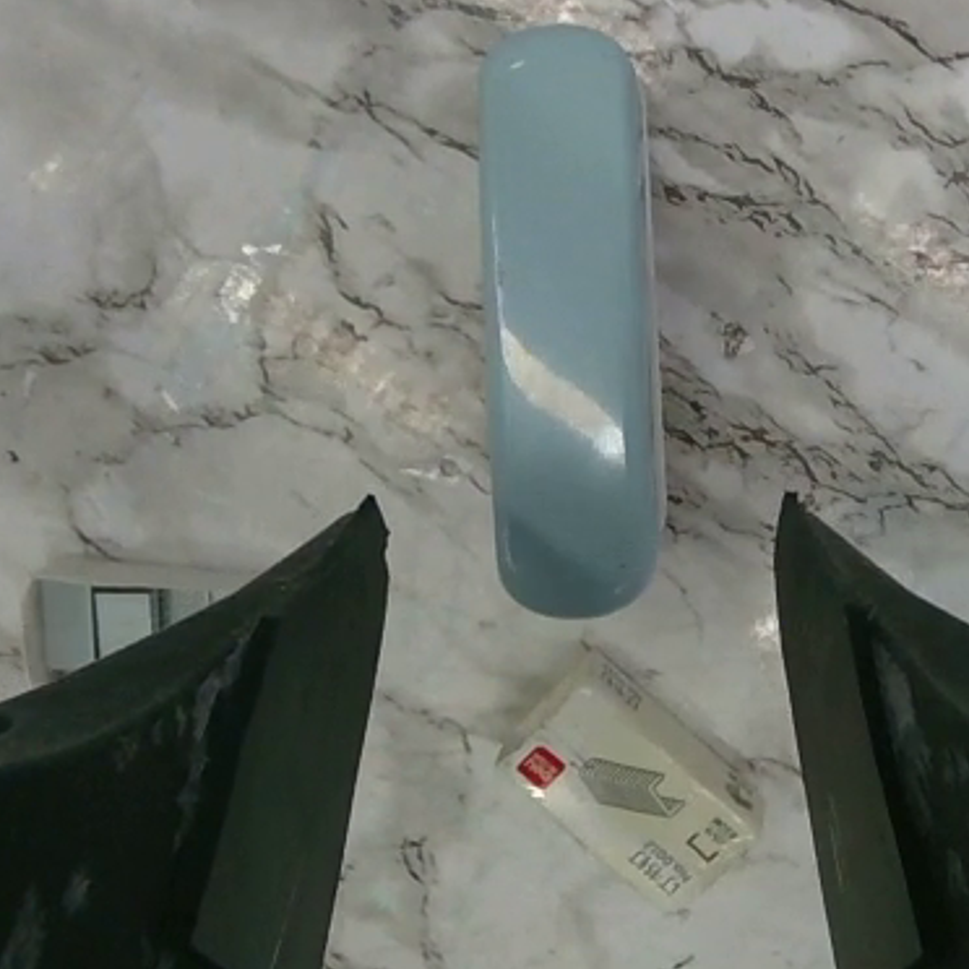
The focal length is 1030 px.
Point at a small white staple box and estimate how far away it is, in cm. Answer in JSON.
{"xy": [652, 800], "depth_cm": 22.7}
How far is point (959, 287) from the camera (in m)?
0.215
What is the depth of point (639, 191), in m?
0.177
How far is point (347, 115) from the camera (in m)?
0.219
